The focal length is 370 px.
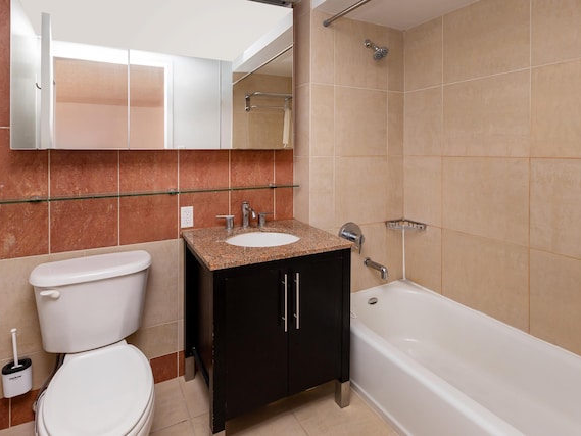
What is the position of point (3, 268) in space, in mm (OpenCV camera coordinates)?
(-1259, 220, 1655)

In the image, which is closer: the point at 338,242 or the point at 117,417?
the point at 117,417

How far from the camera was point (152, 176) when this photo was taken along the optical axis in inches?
75.1

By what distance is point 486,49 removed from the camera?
1.86m

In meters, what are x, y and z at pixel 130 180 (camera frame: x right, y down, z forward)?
(-0.80, -0.19, 1.86)

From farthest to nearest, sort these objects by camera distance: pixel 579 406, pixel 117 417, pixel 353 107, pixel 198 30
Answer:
pixel 353 107
pixel 198 30
pixel 579 406
pixel 117 417

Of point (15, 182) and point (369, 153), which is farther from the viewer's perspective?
point (369, 153)

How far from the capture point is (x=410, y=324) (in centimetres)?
230

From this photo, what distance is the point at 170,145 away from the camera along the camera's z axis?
71.8 inches

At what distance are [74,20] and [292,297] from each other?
1527 mm

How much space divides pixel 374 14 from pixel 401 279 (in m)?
1.66

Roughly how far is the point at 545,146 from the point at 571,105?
7.5 inches

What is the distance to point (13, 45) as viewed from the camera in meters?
1.55

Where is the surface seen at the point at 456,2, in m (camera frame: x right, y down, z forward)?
(0.89, -1.15, 1.93)

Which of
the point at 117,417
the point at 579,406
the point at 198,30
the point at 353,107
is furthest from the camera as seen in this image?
the point at 353,107

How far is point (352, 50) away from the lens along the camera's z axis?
2.15m

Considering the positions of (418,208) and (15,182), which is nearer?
(15,182)

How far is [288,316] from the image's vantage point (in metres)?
1.64

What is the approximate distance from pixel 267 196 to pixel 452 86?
124cm

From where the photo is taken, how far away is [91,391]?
1334 millimetres

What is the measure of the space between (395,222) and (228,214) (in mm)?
1099

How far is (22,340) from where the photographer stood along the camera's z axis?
1.71 m

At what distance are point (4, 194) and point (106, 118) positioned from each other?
535mm
